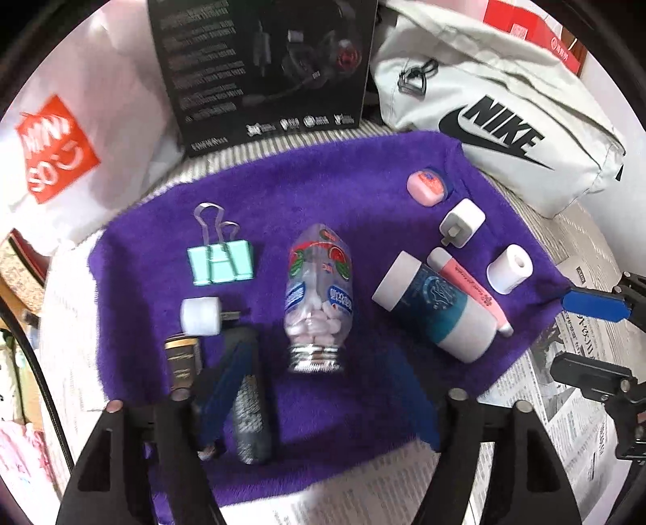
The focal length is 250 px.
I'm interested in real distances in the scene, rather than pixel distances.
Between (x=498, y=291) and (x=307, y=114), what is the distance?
0.258 metres

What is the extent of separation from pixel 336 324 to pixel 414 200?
0.144 m

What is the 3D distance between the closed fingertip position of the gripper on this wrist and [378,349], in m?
0.039

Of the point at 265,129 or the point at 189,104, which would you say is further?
the point at 265,129

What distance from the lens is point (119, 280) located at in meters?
0.138

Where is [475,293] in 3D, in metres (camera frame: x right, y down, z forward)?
(0.109, 0.009, 0.149)

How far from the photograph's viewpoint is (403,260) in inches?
5.16

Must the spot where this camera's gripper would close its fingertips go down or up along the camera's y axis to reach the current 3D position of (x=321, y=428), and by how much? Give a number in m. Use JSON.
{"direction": "down", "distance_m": 0.049}

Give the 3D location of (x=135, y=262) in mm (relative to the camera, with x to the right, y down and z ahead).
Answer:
(-143, -14, 153)

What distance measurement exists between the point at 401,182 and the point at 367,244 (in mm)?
83

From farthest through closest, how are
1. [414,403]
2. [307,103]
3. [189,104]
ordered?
1. [307,103]
2. [189,104]
3. [414,403]

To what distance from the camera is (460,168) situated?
0.637 feet

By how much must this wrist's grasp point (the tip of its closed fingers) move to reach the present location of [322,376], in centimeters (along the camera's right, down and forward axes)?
(0.2, 2.1, 0.5)

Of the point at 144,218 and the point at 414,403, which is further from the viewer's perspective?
the point at 144,218

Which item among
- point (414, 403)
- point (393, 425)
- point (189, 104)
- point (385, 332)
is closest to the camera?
point (414, 403)

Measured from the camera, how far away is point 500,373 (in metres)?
0.107

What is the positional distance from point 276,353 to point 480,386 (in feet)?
0.424

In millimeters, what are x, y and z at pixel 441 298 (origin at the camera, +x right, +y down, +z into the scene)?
(66, 10, 122)

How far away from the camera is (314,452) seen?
0.116 metres

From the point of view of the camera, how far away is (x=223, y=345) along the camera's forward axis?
0.462 ft

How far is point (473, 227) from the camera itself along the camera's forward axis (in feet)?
0.520

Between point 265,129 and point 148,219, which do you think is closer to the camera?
point 148,219

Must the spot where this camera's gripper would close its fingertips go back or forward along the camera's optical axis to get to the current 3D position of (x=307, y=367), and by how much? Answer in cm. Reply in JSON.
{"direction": "back", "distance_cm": 1.8}

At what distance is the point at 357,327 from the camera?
0.491ft

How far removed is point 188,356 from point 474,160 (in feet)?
1.099

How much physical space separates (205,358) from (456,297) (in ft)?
0.498

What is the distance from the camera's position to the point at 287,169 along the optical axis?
0.182 metres
